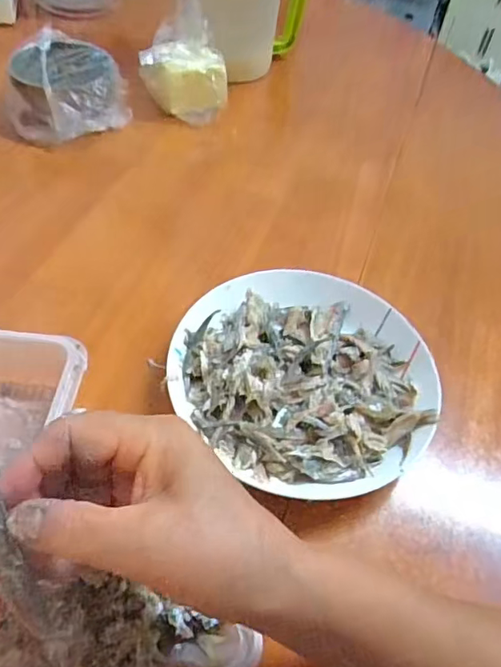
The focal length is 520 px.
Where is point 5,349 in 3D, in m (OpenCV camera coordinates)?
(-0.184, 0.012, 0.391)

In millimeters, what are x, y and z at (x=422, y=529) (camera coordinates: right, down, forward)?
(119, 135, 359)

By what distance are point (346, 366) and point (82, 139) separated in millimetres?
445

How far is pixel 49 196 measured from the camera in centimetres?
56.7

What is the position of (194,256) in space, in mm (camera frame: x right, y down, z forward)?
(-57, -78, 527)

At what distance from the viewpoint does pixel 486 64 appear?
8.001ft

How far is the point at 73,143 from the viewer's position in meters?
0.63

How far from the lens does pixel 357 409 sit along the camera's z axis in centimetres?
38.8

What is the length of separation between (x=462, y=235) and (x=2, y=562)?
528 millimetres

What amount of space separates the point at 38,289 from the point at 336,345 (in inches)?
10.62

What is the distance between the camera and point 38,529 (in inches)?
8.07

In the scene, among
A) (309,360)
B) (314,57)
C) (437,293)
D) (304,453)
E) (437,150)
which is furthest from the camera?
(314,57)

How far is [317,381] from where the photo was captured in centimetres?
40.2

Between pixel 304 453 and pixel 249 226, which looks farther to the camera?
pixel 249 226

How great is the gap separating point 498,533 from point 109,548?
28.1 centimetres

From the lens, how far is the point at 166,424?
23.3 cm

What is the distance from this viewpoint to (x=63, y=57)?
0.62m

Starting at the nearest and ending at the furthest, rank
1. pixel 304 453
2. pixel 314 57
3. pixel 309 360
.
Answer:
pixel 304 453, pixel 309 360, pixel 314 57

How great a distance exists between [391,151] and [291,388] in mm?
444

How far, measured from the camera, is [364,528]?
35.6 cm

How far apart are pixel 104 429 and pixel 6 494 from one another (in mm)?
47

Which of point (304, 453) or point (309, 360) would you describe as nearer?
point (304, 453)
